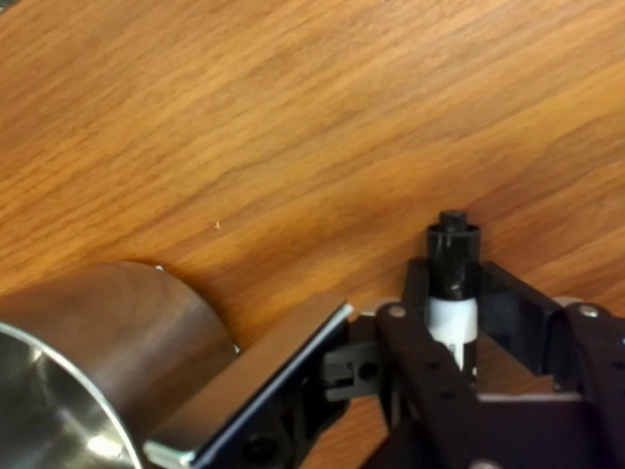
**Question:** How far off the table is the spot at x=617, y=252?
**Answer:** Approximately 0 mm

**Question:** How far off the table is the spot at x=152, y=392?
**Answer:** Approximately 57 mm

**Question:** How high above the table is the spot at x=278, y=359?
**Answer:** Approximately 76 mm

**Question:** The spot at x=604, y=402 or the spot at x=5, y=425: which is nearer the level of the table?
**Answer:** The spot at x=5, y=425

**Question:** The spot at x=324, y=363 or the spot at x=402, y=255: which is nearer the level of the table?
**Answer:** The spot at x=402, y=255

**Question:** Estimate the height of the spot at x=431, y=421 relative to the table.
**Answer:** Approximately 99 mm

